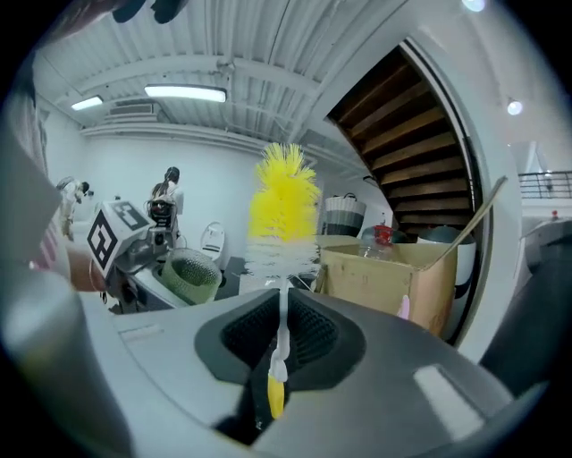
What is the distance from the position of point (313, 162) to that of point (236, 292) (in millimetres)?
2515

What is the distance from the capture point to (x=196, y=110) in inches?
65.23

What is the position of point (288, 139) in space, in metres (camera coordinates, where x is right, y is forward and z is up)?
(0.035, 2.212, 1.543)

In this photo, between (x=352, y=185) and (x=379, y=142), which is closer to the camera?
(x=379, y=142)

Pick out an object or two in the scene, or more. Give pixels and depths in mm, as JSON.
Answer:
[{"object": "brush", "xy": [284, 210], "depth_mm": 113}]

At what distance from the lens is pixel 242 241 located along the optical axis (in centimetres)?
243.4

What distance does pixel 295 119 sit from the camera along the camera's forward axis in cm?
175.8

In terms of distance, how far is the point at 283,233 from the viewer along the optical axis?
0.366 ft

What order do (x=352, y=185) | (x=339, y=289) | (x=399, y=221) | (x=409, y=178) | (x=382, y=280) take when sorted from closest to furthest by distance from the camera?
(x=382, y=280), (x=339, y=289), (x=409, y=178), (x=399, y=221), (x=352, y=185)

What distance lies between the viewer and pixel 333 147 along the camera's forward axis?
2.177 meters

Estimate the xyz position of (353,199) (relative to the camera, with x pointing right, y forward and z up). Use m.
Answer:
(0.658, 1.237, 0.241)

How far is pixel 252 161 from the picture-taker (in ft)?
8.300

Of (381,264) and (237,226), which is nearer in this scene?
(381,264)

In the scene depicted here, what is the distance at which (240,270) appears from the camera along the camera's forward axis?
0.763m

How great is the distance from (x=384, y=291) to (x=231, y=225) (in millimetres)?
2450

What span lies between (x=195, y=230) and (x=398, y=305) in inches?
107.90

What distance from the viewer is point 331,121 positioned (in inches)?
60.73

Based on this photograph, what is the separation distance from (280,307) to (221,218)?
2.542m
